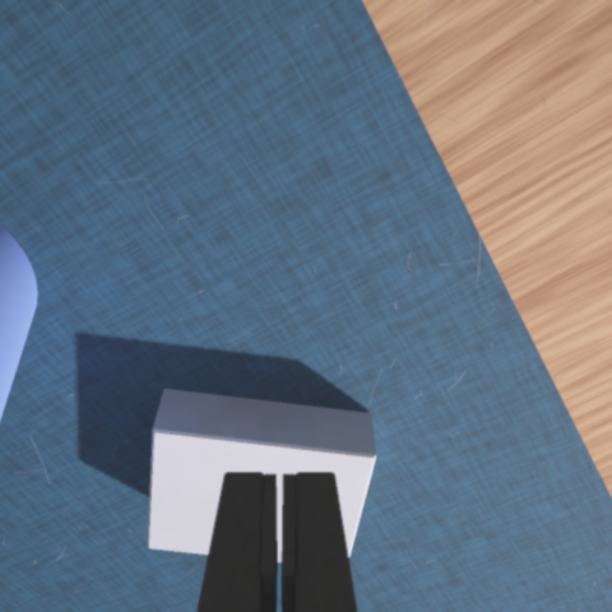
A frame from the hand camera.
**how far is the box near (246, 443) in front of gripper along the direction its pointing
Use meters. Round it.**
about 0.08 meters

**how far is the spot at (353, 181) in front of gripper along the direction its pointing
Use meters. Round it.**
about 0.10 meters

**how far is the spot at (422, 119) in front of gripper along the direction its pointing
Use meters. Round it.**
about 0.10 meters

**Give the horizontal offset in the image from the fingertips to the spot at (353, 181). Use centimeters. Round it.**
right by 2 centimeters

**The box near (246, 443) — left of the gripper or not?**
yes

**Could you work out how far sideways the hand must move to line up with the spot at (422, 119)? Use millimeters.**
right by 37 millimeters

